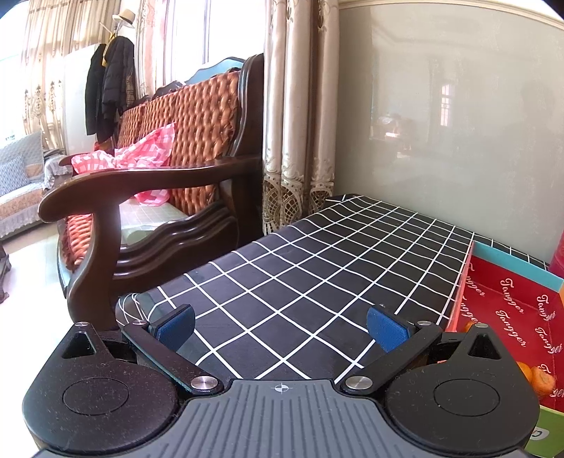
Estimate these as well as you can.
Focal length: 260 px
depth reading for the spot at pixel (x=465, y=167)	17.0 in.
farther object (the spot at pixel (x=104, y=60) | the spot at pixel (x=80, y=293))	The spot at pixel (x=104, y=60).
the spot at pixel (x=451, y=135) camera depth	17.0 in.
